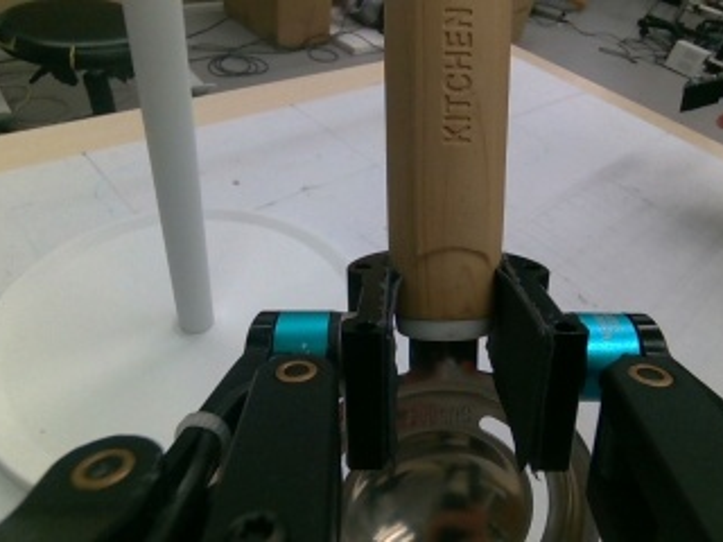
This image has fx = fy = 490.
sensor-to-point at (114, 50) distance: 41.0 inches
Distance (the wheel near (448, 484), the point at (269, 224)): 11.3 inches
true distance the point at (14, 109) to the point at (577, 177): 68.5 inches
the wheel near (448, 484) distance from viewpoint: 3.4 inches
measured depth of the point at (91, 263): 12.1 inches
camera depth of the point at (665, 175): 20.4 inches
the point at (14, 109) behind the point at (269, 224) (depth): 48.4 inches
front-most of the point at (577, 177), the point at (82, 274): the point at (82, 274)
